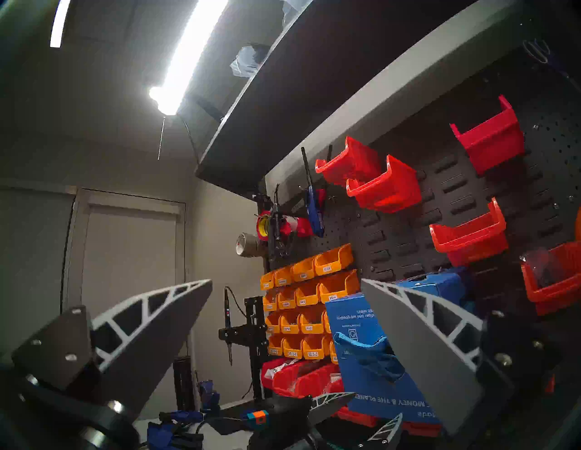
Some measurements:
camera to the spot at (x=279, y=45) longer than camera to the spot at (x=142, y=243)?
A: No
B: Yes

A: No

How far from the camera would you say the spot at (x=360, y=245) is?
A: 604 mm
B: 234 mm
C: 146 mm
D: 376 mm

A: 604 mm

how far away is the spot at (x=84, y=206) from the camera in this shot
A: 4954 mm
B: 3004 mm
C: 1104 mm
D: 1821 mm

D: 1821 mm

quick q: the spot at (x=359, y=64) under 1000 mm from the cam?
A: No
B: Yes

B: Yes

